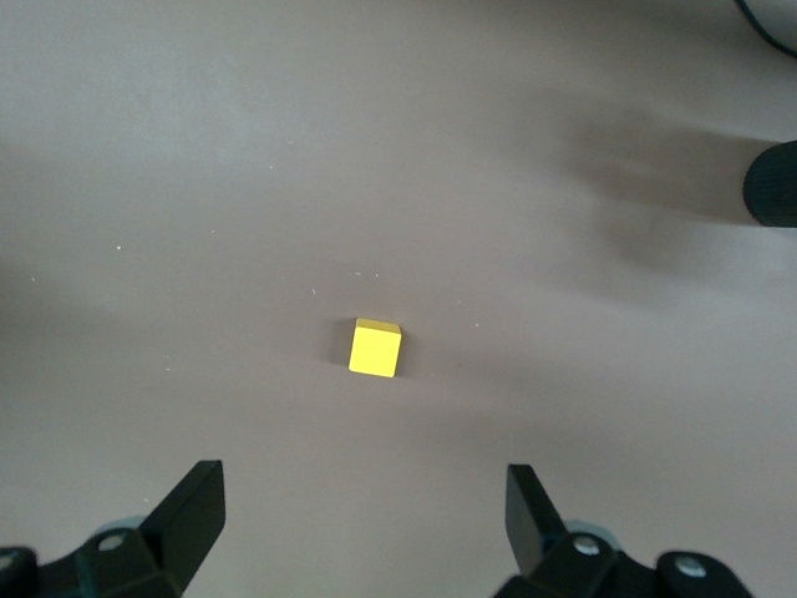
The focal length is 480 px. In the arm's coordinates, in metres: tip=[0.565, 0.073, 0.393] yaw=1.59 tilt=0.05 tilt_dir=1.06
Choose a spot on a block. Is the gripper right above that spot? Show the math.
Block: at (377, 339)
Going straight down, the gripper lands at: (375, 304)
Offset right in the image ~ 0.003 m
Offset up in the image ~ -0.031 m
Image right, in the arm's axes = (cos(yaw), sin(yaw)) = (cos(1.59), sin(1.59)) = (-0.019, 1.000)
Image up, in the arm's axes = (-sin(yaw), cos(yaw)) = (-1.000, -0.019)
Move = offset right * image right + offset up * image up = 0.003 * (-0.019, 1.000) + (-0.031) * (-1.000, -0.019) = (0.031, 0.004) m
Goal = tip + move = (0.565, 0.073) + (0.031, 0.004) = (0.596, 0.077) m
Distance to move = sqrt(0.031**2 + 0.004**2) = 0.031 m
Lined up (within 0.02 m)? 0.031 >= 0.02, so no
